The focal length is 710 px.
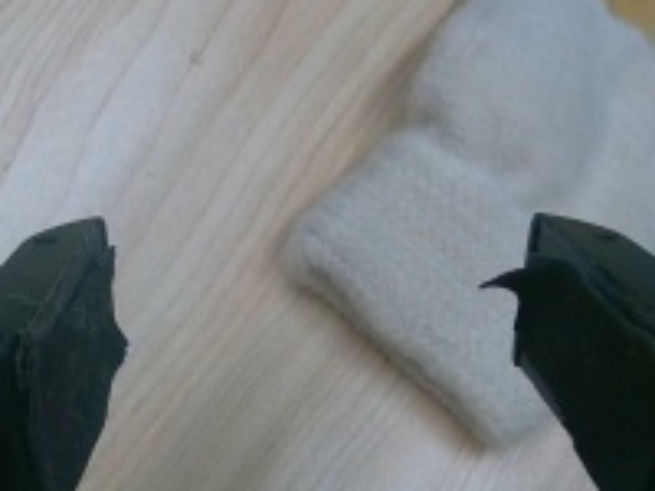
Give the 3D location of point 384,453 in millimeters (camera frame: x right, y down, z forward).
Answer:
(13, 50, 170)

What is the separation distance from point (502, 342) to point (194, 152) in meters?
0.093

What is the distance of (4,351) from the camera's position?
0.226 feet

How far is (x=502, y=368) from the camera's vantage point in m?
0.169

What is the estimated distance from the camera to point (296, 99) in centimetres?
20.6

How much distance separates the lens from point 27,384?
71 millimetres

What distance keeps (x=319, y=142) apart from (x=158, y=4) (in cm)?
6.4

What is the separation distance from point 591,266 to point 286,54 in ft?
0.465

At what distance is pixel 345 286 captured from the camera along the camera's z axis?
0.173 m

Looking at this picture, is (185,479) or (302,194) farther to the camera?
(302,194)

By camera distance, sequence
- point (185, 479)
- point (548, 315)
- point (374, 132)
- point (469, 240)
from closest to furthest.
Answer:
point (548, 315)
point (185, 479)
point (469, 240)
point (374, 132)

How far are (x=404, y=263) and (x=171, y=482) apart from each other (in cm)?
7.5

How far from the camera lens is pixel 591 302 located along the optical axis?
0.293 feet

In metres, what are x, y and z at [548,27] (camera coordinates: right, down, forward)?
(0.060, -0.059, 0.202)

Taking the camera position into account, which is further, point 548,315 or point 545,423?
point 545,423

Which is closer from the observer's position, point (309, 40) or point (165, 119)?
point (165, 119)

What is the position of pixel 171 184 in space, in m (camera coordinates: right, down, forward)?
(-0.041, -0.016, 0.185)

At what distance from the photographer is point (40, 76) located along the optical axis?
19.0cm

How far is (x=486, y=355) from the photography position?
0.556 ft

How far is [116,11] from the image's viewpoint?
20.5 cm

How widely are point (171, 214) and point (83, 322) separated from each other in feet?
0.316

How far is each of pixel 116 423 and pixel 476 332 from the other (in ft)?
0.285

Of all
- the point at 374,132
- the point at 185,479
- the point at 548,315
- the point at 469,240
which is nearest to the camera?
the point at 548,315
